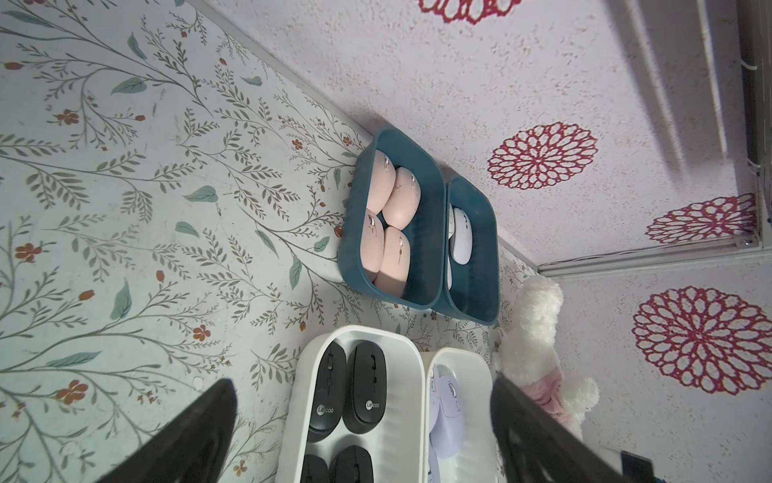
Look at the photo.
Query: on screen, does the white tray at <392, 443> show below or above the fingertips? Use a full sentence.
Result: The white tray at <392, 443> appears below the fingertips in the image.
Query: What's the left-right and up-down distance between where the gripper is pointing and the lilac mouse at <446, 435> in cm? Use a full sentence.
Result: To point right at the lilac mouse at <446, 435>, I need to shift 11.7 cm to the right and 33.2 cm down.
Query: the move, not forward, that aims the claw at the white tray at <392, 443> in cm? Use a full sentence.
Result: You point straight at the white tray at <392, 443> after moving 3.3 cm to the right and 29.1 cm down.
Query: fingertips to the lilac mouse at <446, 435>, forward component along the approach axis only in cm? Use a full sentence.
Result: For the fingertips to be even with the lilac mouse at <446, 435>, the arm must advance 17.0 cm.
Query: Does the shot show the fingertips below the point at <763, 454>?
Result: No.
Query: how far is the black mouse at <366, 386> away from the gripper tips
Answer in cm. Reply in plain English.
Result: Distance from the fingertips to the black mouse at <366, 386>: 26.1 cm.
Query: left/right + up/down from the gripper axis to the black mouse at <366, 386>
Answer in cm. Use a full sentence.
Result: Aligning the claw with the black mouse at <366, 386> in the tool frame takes 0.2 cm to the left and 21.0 cm down.
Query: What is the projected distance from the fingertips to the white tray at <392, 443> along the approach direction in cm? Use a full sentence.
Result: For the fingertips to be even with the white tray at <392, 443>, the arm must advance 13.7 cm.
